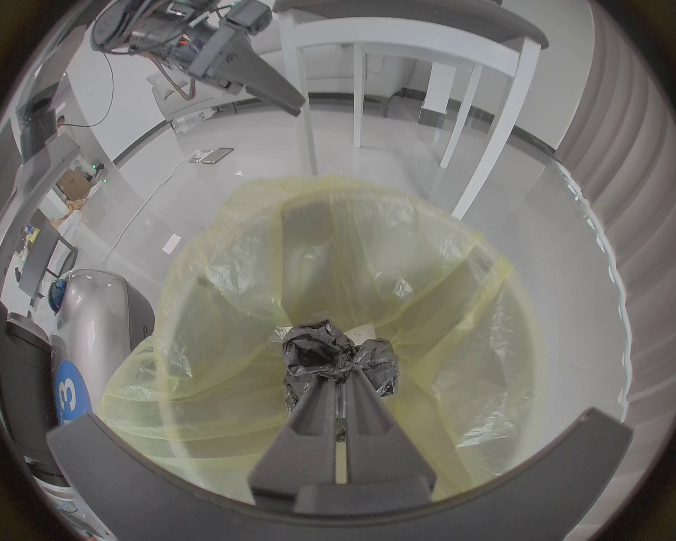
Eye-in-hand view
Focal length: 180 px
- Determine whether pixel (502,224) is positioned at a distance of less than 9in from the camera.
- no
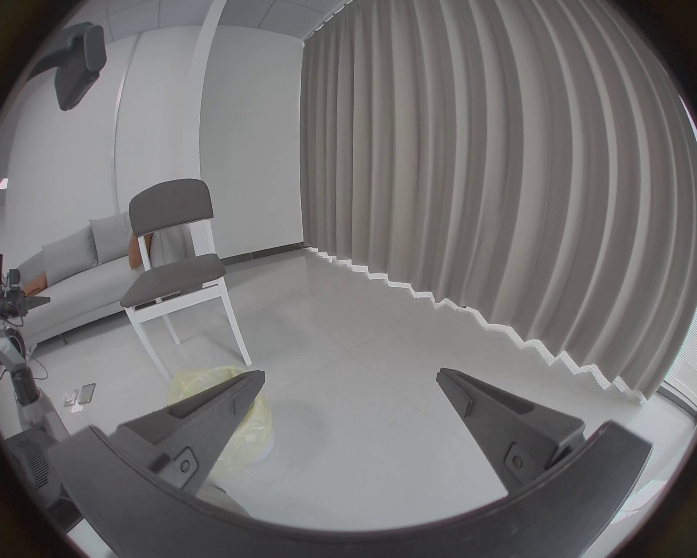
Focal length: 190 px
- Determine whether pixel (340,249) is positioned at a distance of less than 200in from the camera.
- yes
